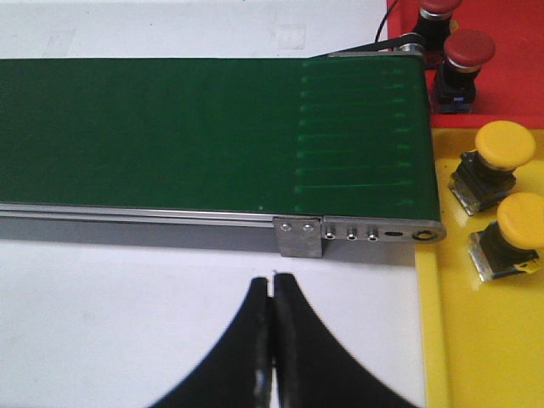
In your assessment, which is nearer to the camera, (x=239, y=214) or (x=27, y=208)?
(x=239, y=214)

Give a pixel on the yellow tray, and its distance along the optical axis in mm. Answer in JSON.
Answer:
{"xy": [441, 340], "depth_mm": 278}

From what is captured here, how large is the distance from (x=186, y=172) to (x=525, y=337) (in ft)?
0.87

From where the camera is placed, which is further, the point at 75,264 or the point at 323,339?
the point at 75,264

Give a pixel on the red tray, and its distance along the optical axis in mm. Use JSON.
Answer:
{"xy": [513, 84], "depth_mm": 401}

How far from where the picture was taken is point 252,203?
11.38 inches

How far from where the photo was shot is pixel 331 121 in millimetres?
317

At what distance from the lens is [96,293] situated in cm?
34.6

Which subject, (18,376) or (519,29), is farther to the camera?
(519,29)

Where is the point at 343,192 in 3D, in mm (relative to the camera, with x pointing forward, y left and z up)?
(286, -51, 1)

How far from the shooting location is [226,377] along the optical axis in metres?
0.07

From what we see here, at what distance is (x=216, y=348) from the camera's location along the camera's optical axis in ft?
0.26

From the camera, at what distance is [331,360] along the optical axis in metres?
0.07

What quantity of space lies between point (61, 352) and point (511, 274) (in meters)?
0.34

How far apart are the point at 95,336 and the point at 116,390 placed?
0.149 ft

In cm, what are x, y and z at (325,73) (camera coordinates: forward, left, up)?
(34.1, -4.6, 9.8)

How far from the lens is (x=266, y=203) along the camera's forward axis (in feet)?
0.94

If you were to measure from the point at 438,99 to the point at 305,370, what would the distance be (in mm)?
348

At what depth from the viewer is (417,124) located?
308 mm
